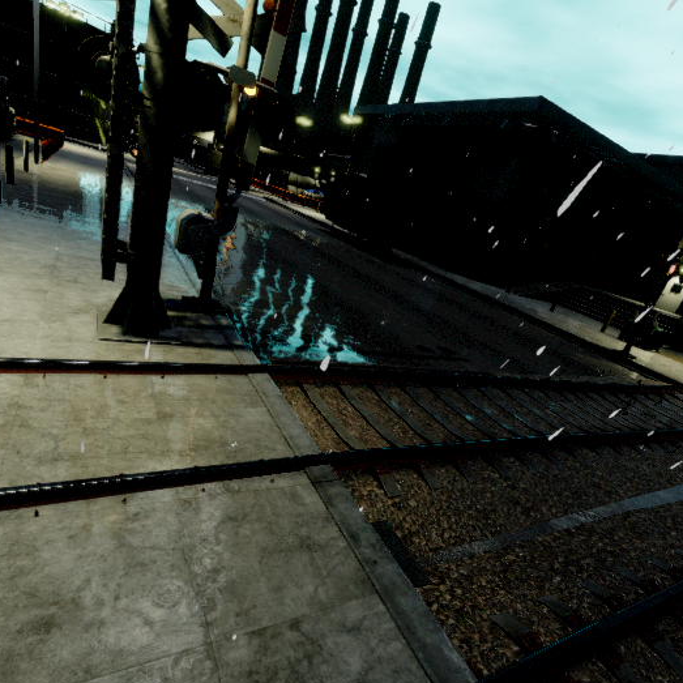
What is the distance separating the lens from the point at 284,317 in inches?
384

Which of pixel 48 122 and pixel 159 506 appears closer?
pixel 159 506

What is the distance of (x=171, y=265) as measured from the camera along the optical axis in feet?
33.6

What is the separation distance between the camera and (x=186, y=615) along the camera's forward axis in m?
2.55

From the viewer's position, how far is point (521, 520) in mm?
4896

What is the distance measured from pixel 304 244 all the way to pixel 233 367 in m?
17.8

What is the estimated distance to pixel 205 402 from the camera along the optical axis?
16.2 ft

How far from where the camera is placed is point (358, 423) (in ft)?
19.1

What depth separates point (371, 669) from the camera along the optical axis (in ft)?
8.35

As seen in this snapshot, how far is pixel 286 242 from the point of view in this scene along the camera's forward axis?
71.0ft

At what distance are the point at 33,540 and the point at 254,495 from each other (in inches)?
63.5

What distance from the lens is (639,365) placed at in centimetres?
1559

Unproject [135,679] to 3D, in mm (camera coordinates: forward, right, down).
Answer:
(2158, -1119, 1835)

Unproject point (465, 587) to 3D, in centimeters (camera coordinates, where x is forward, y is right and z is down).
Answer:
(361, 111, 220)

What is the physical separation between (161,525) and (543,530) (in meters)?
4.25

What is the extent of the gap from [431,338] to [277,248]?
9823 millimetres

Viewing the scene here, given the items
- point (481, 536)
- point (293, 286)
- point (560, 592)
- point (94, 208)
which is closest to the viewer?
point (560, 592)

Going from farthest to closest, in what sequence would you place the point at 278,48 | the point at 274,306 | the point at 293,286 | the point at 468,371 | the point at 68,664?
1. the point at 293,286
2. the point at 274,306
3. the point at 468,371
4. the point at 278,48
5. the point at 68,664

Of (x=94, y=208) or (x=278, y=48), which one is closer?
(x=278, y=48)

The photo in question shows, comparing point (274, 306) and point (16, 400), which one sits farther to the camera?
point (274, 306)

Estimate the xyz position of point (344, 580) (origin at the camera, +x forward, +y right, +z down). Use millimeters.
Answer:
(3118, 20, 1846)

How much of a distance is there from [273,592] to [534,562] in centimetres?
285

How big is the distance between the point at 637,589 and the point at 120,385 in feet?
19.5
